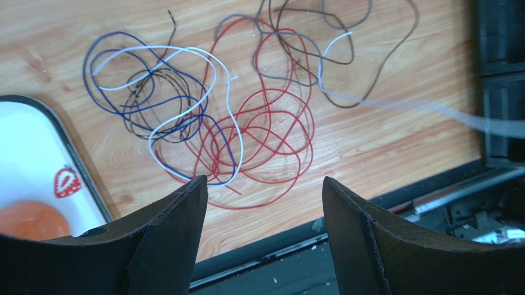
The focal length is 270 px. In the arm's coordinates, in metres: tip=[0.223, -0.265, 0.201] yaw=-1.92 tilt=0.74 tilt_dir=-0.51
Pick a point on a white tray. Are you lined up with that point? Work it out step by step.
White tray: pixel (24, 141)
Going straight down, the gripper lands at: (244, 142)
Offset right in the image ≈ -0.244 m
Offset up in the image ≈ 0.004 m
Image right, in the arm's axes = (cos(yaw), sin(yaw)) = (cos(-1.92), sin(-1.92)) = (-0.342, -0.940)
Image up, in the arm's axes = (-sin(yaw), cos(yaw)) = (0.940, -0.342)
Move = offset right × image right + offset up × image up = -0.244 × (-0.342, -0.940) + 0.004 × (0.940, -0.342) = (0.087, 0.228) m
New position = tip + move = (0.223, -0.265) + (0.087, 0.228) = (0.310, -0.037) m
Distance to move = √(0.087² + 0.228²) = 0.244 m
Lined up (within 0.02 m)? 0.244 ≥ 0.02, so no
